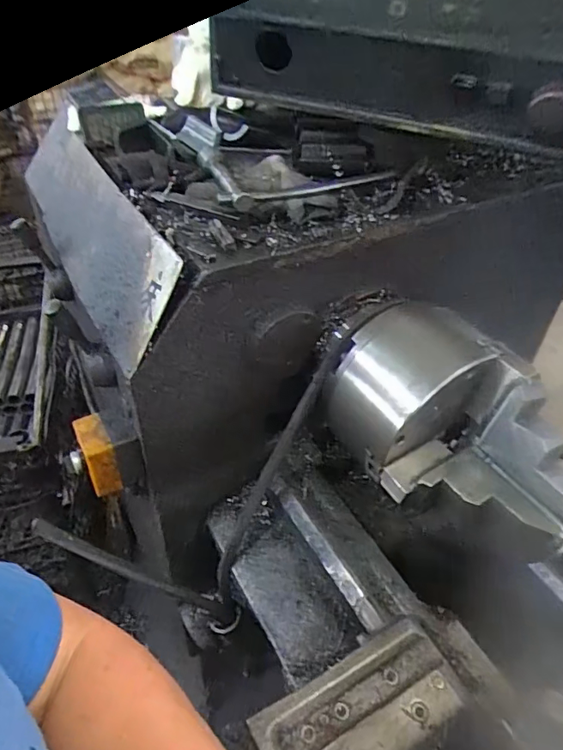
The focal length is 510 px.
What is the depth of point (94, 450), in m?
0.632
